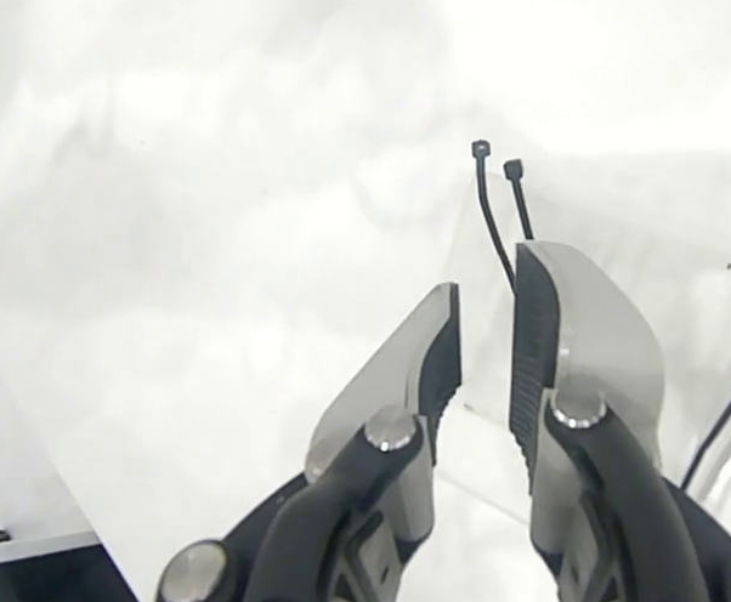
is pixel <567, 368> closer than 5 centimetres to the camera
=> No
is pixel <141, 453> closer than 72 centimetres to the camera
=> Yes
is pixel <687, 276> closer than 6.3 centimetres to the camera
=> No
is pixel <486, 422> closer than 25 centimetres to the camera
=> Yes
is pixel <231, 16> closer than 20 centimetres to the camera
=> No
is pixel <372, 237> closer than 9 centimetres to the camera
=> No
